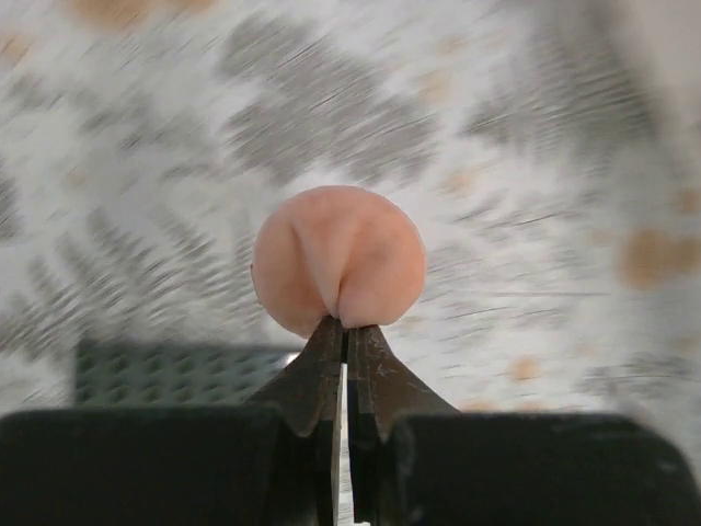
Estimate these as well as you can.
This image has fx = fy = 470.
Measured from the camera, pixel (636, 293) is 13.0 in away.
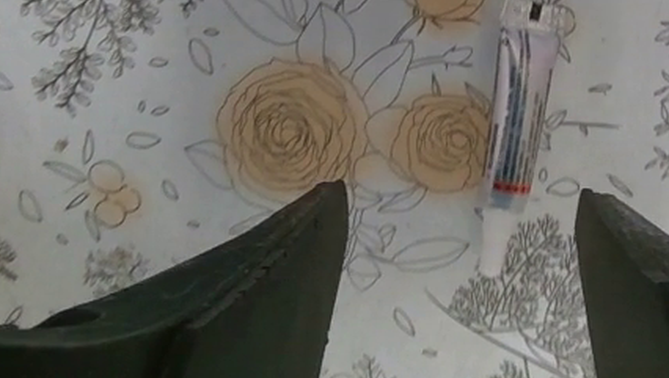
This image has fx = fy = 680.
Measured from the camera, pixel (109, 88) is 7.5 in away.
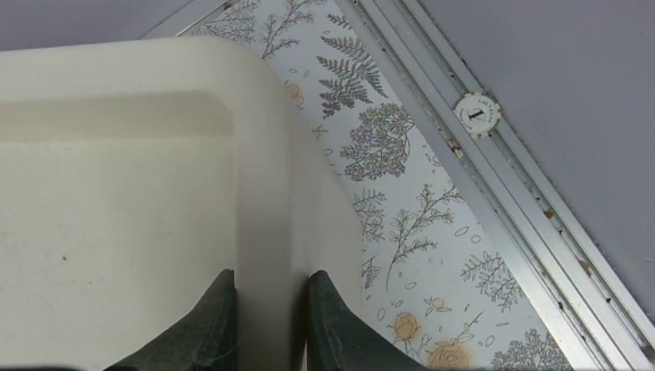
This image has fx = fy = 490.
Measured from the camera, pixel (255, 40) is 17.0 in away.
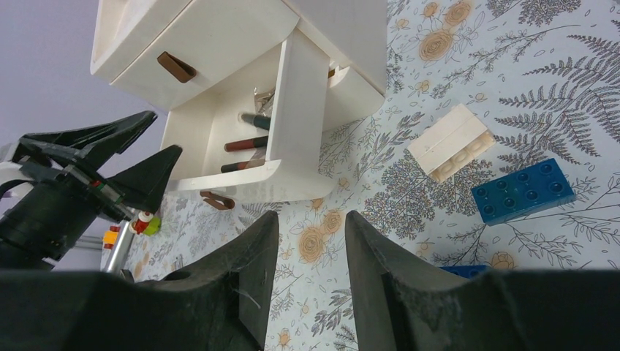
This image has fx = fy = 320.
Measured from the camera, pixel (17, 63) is 22.6 in away.
